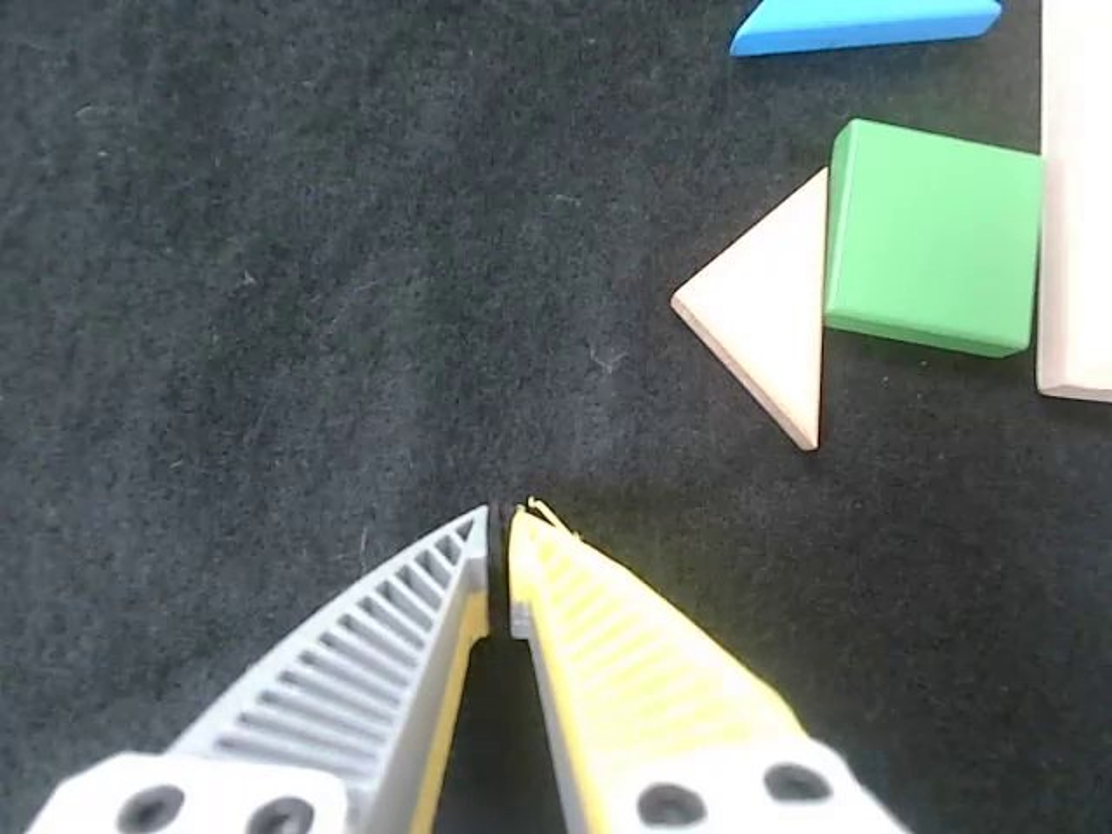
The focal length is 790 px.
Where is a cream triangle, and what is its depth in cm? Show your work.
Pixel: (768, 324)
Opposite edges: (671, 304), (820, 309)
Size in pixels = √((820 − 671)² + (309 − 304)²) = 149 px
True size ≈ 2.6 cm
Depth = focal length × true size ÷ size in pixels = 790 × 2.6 ÷ 149 = 13.8 cm
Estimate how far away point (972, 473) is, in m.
0.139
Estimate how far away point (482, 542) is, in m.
0.120
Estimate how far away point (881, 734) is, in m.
0.134
